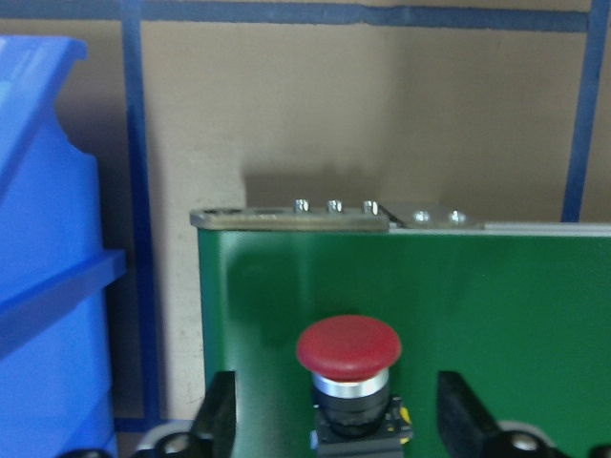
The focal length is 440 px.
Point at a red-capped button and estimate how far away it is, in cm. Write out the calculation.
Pixel: (345, 347)
Edges: (297, 348), (400, 348)
Apparent size = 400 - 297 = 103 px
Real size ≈ 4.1 cm
Depth = focal length × real size / apparent size = 440 × 4.1 / 103 = 17.5 cm
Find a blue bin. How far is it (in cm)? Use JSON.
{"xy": [55, 266], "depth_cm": 19.6}
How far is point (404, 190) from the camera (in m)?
0.24
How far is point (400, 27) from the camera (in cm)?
22.7
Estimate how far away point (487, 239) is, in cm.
18.0
